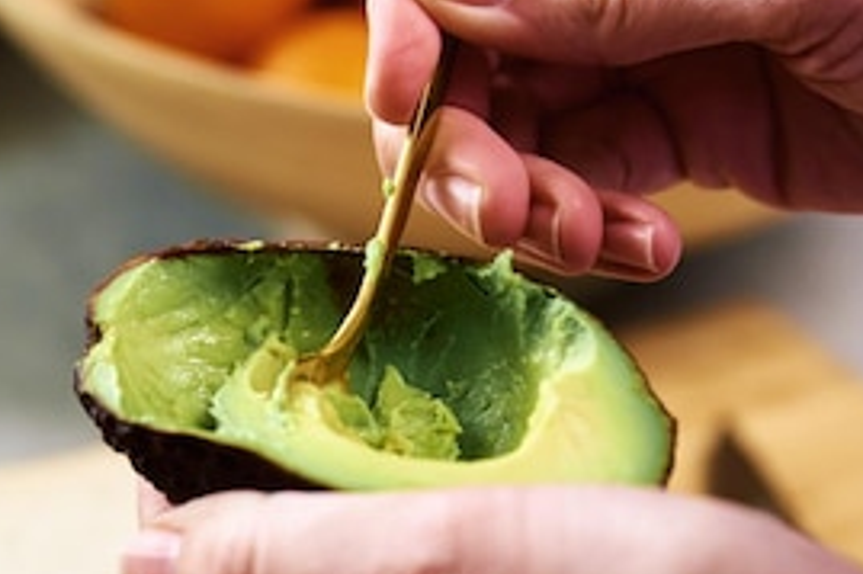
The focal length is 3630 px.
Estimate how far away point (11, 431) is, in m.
0.954
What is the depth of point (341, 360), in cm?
63.9
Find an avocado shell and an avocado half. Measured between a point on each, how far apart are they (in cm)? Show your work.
Avocado shell: at (402, 312), depth ≈ 65.6 cm
Avocado half: at (396, 396), depth ≈ 64.6 cm
Offset in the image plane ≈ 1.6 cm
Depth offset = 65.6 − 64.6 = 1.0 cm
Distance = √(offset in the image plane² + depth offset²) = √(1.6² + 1.0²) = 1.9 cm
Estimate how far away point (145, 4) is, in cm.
96.5
